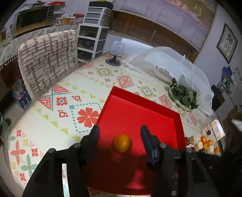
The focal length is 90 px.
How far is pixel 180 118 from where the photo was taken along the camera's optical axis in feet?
0.818

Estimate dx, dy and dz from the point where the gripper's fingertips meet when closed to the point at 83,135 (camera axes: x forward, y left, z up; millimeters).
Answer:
(38, 75, -32)

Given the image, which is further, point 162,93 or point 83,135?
point 162,93

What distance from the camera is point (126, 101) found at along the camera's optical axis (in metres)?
0.270

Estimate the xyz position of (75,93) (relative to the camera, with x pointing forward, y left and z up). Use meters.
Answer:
(0.235, 0.124, 0.025)

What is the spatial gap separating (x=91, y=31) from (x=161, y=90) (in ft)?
4.216

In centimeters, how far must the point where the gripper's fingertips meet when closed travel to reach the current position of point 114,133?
7.0

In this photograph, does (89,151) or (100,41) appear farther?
(100,41)

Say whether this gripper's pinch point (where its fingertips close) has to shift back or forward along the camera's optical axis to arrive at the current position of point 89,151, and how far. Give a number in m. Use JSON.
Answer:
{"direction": "back", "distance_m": 0.060}

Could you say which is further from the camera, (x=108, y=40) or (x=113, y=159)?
(x=108, y=40)

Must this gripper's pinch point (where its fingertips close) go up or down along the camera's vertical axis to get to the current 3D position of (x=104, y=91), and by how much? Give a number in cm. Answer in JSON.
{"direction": "up", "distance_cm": 6.9}

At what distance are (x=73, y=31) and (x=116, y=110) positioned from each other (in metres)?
0.566

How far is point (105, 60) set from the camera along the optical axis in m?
0.429

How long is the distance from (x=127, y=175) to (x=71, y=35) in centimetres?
66.9

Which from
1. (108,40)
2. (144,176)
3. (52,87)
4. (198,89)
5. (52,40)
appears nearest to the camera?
(144,176)

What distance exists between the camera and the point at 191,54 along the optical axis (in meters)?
1.042

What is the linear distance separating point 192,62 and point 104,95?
1.609 meters

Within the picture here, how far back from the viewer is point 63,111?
0.188 meters

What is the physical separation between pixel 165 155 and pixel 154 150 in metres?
0.012

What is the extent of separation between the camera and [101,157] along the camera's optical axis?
0.148m

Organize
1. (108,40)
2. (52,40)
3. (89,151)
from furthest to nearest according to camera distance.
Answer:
(108,40) > (52,40) > (89,151)

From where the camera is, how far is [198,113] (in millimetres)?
410

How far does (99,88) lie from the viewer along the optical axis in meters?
0.279

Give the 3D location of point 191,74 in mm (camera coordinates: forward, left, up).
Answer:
(468, -482, 191)

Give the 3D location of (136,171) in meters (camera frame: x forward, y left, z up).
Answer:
(0.145, -0.033, -0.136)

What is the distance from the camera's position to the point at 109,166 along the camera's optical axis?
14.1 cm

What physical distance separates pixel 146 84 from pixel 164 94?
9.4 cm
